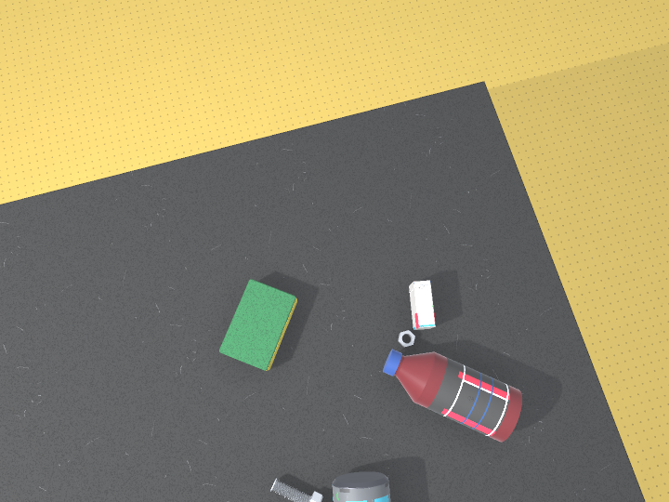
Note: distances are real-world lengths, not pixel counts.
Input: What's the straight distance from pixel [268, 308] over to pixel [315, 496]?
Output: 23.1 centimetres
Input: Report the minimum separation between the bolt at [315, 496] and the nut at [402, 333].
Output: 20.4 centimetres
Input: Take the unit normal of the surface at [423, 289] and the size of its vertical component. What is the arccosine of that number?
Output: 0°
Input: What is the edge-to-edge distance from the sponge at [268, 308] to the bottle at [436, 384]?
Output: 13.3 centimetres
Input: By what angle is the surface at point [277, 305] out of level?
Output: 0°
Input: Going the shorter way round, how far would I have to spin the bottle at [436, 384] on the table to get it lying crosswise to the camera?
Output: 24°
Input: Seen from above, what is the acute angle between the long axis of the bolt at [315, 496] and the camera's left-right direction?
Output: 25°
